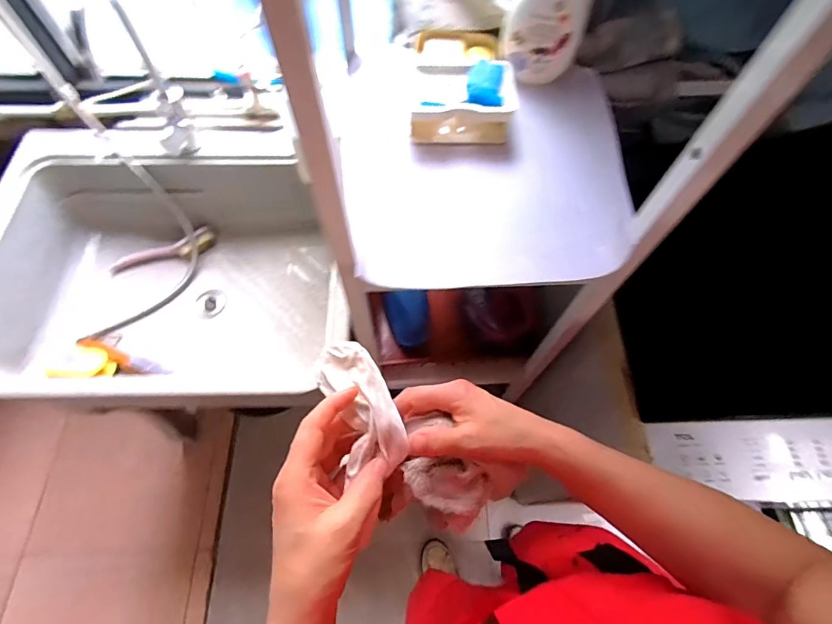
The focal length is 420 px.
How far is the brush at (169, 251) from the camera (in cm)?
93.2
